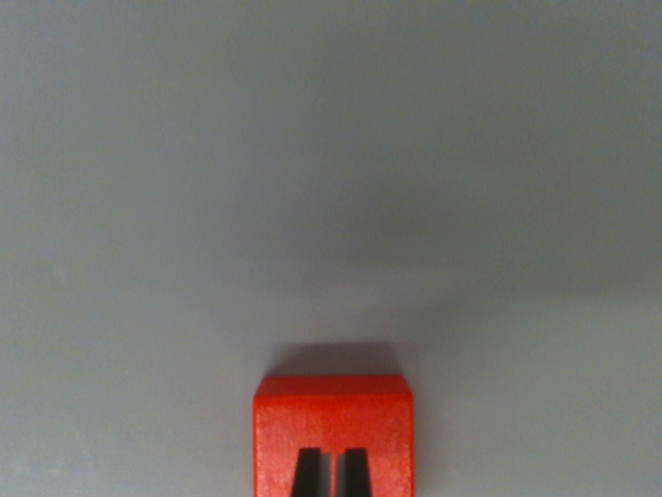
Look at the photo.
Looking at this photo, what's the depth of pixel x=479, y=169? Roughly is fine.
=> 19 centimetres
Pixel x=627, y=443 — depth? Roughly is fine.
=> 20 centimetres
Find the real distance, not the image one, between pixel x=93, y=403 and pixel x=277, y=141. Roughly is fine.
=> 10 centimetres
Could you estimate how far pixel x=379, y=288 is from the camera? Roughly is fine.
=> 19 centimetres
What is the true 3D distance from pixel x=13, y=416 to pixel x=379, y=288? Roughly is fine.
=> 12 centimetres
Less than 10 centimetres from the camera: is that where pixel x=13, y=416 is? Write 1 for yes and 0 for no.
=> 0
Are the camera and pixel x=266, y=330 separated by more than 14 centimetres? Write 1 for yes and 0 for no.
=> 1
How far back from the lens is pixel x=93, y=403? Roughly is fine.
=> 19 centimetres
